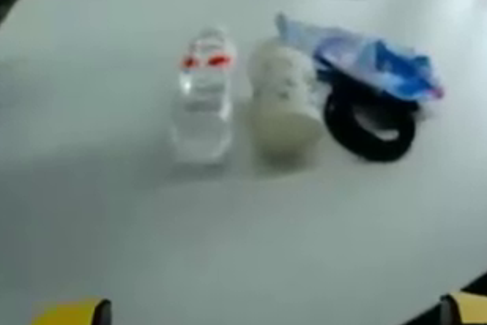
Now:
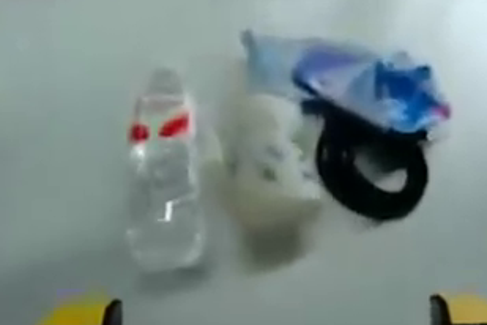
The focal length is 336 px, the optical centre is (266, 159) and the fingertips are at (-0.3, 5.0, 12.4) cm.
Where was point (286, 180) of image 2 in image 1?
[297, 102]
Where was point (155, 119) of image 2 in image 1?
[204, 53]
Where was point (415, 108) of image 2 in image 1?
[412, 86]
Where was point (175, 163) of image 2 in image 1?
[215, 86]
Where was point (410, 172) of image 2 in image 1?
[401, 132]
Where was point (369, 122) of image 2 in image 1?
[368, 85]
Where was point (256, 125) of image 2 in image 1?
[279, 64]
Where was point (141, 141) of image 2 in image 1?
[192, 67]
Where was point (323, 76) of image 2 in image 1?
[336, 50]
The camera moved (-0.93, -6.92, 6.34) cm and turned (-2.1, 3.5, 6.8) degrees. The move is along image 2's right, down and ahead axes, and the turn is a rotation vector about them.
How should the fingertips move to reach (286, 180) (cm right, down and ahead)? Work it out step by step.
Match in image 1: (297, 102)
Lens distortion: small
Corrected for the turn = (297, 102) rotated by (2.1, -3.5, -6.8) degrees = (269, 87)
Disparity in y = 87 - 180 = -93 px
Pixels from centre = 87 - 159 = -72 px
Depth = (focal length * move down - pixels from centre * move ahead) / disparity = (336 * (-6.92) - (-72) * 6.34) / (-93) = (-2325.12 - (-456.48)) / (-93) = -1868.64 / (-93) = 20.1 cm
Right of the camera = (x - centre x) * depth / focal length = (286 - 266) * 20.1 / 336 = 1.2 cm
Down from the camera = (y - centre y) * depth / focal length = (180 - 159) * 20.1 / 336 = 1.3 cm
Offset = (right, down, depth) - fingertips = (1.2, 1.3, 20.1) - (-0.3, 5.0, 12.4) = (1.5, -3.7, 7.7) cm
Between the fingers? no
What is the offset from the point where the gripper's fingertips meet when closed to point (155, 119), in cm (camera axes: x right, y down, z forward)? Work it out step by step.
Match in image 1: (204, 53)
Lens distortion: small
Corrected for the turn = (204, 53) rotated by (2.1, -3.5, -6.8) degrees = (168, 47)
Disparity in y = 47 - 119 = -72 px
Pixels from centre = 47 - 159 = -112 px
Depth = (focal length * move down - pixels from centre * move ahead) / disparity = (336 * (-6.92) - (-112) * 6.34) / (-72) = (-2325.12 - (-710.08)) / (-72) = -1615.04 / (-72) = 22.4 cm
Right of the camera: about -7.8 cm
Down from the camera: about -2.8 cm
Offset = (right, down, depth) - fingertips = (-7.8, -2.8, 22.4) - (-0.3, 5.0, 12.4) = (-7.5, -7.8, 10.0) cm
Between the fingers? no
